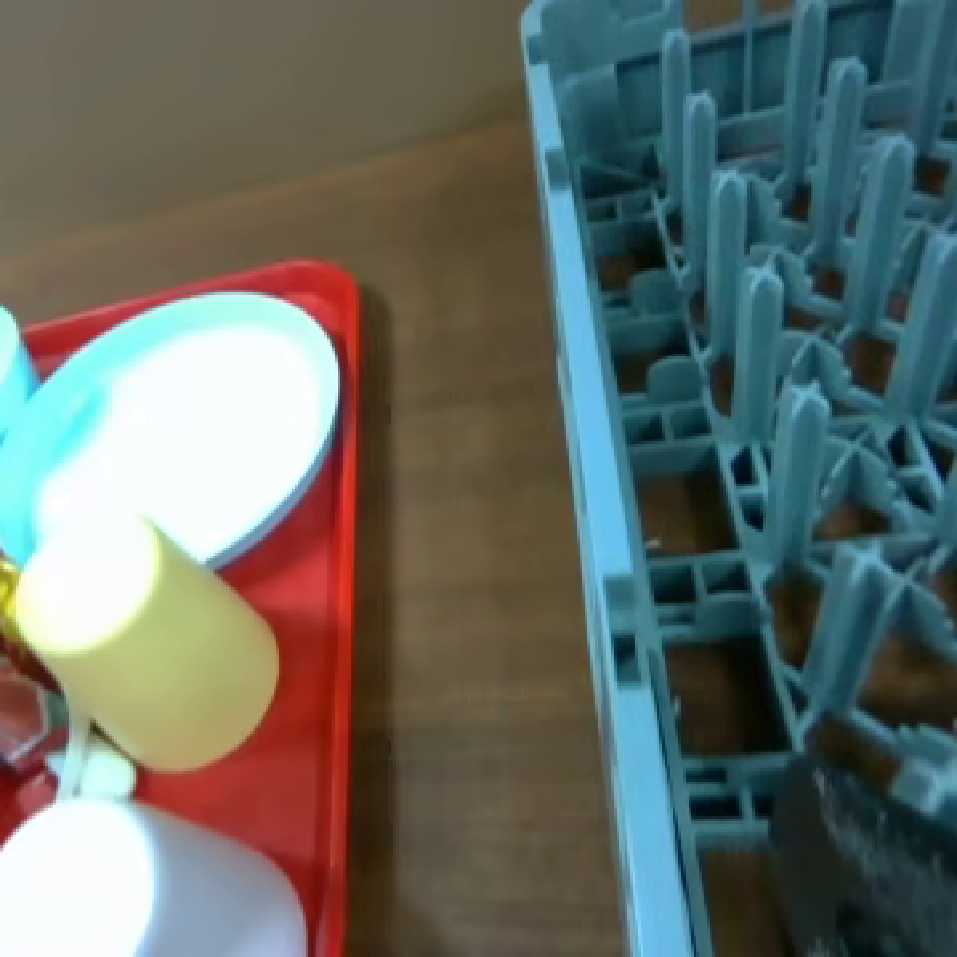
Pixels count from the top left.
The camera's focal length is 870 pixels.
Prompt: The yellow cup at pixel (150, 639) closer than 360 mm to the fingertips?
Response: Yes.

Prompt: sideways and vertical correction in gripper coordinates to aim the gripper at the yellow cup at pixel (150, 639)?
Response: Left 68 mm and down 92 mm.

